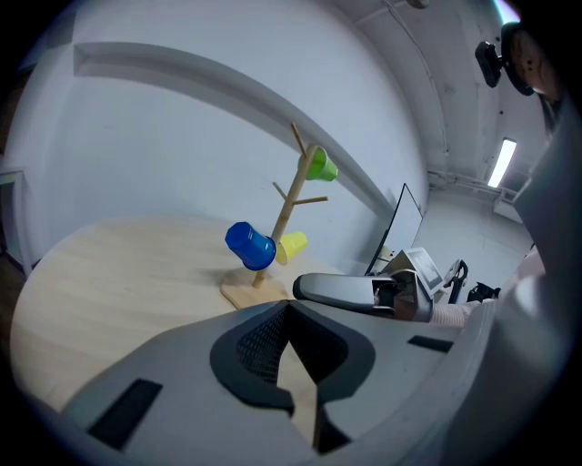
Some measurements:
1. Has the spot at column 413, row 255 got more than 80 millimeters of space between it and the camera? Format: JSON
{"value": true}
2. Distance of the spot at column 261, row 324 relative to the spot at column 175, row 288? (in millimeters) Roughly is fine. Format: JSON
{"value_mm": 236}
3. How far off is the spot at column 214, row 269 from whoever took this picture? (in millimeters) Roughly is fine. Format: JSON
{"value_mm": 306}
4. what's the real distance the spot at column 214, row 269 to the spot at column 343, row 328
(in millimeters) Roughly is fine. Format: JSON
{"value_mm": 327}
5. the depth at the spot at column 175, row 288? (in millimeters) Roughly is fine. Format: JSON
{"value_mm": 196}
